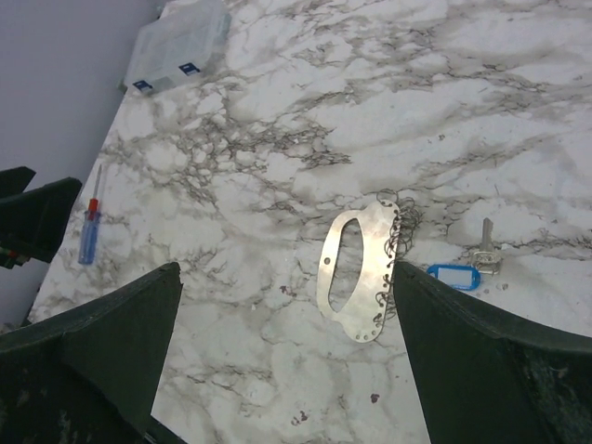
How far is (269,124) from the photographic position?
522mm

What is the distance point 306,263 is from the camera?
1.391ft

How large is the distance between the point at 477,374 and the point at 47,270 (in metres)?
0.86

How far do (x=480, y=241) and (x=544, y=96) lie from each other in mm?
159

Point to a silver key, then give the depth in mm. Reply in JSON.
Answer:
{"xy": [485, 239], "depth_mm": 339}

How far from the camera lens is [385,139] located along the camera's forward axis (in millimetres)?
424

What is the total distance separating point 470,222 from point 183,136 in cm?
46.5

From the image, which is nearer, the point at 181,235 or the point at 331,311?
the point at 331,311

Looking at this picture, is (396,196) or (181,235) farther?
(181,235)

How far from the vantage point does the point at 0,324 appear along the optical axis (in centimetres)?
68.9

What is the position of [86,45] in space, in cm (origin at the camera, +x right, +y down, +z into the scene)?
(-42.2, -35.5, 73.2)

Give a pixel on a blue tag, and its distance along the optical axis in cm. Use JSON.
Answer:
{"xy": [454, 275], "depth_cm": 33.9}

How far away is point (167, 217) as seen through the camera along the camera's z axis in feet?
1.86

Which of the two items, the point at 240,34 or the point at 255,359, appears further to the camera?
the point at 240,34

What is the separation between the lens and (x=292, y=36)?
0.56 metres

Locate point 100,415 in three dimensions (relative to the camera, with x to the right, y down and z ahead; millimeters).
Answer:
(-48, 48, 89)

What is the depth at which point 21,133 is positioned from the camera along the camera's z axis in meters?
0.67

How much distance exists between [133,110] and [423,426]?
713 mm

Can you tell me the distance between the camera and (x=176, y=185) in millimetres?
581
